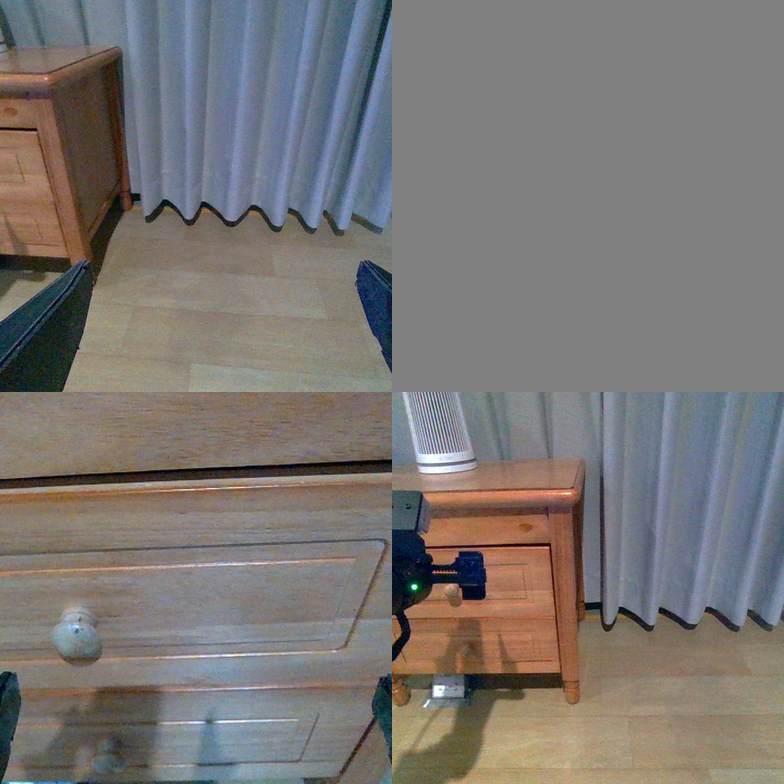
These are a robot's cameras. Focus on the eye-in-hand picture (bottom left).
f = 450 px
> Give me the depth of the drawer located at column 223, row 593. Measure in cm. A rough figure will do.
23cm
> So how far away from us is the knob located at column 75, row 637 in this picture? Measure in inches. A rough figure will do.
9in
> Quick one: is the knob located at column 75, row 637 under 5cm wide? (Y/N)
Y
